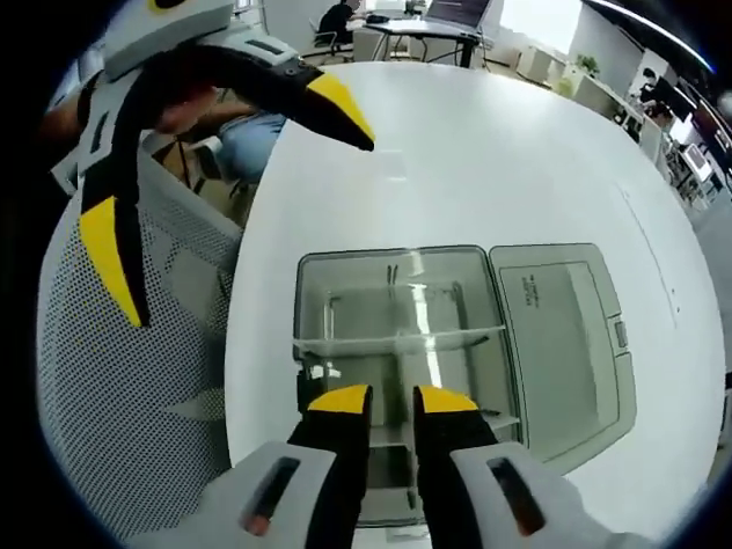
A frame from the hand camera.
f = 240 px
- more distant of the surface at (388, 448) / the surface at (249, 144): The surface at (249, 144)
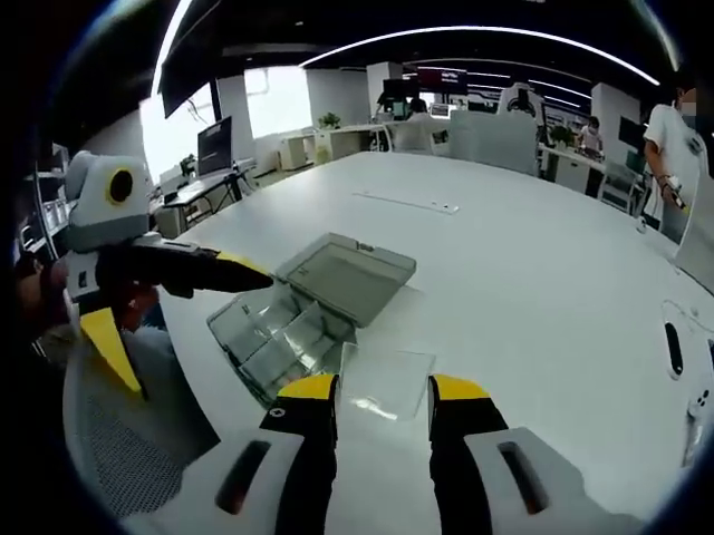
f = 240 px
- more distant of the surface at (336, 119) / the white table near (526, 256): The surface at (336, 119)
